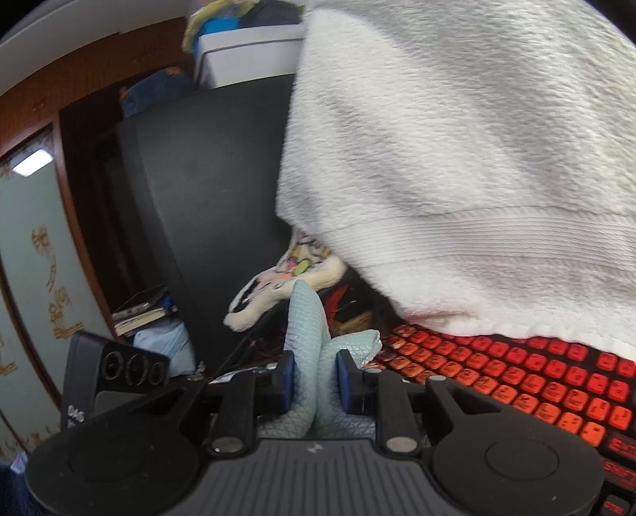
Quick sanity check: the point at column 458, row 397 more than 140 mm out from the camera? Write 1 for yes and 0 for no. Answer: 0
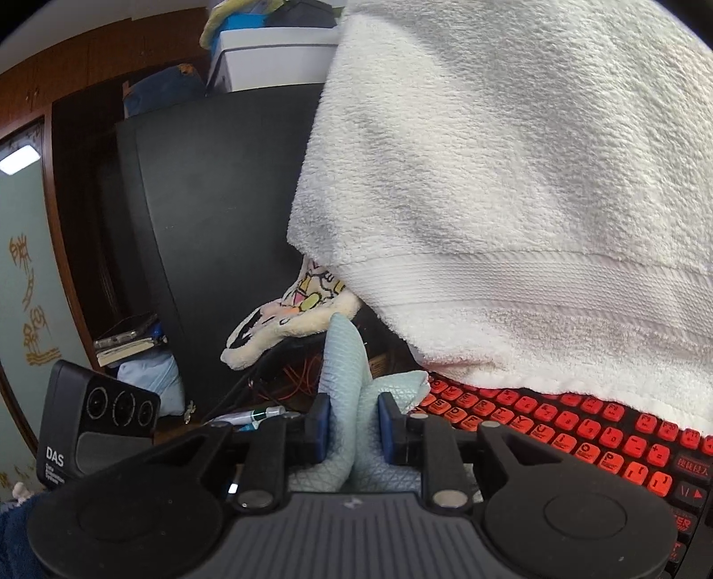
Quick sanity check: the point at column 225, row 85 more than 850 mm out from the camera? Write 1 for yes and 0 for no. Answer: 0
